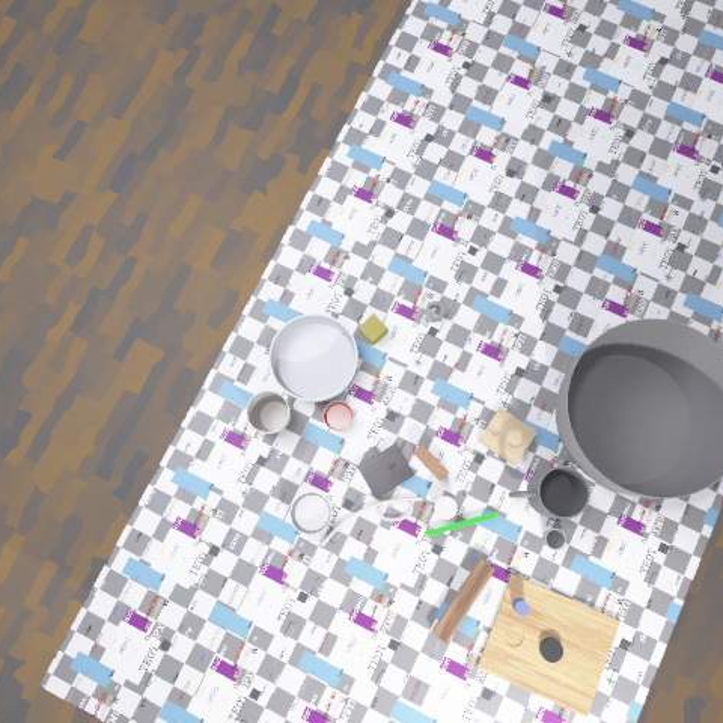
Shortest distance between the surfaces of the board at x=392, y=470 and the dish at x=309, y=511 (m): 0.067
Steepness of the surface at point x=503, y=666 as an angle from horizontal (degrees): 0
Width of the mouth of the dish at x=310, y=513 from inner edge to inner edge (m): 0.065
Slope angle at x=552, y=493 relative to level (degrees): 0
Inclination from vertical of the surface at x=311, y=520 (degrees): 89
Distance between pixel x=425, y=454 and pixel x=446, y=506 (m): 0.090
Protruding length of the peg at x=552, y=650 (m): 0.014
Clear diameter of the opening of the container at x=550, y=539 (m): 0.029
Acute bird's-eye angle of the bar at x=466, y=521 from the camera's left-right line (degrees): 15
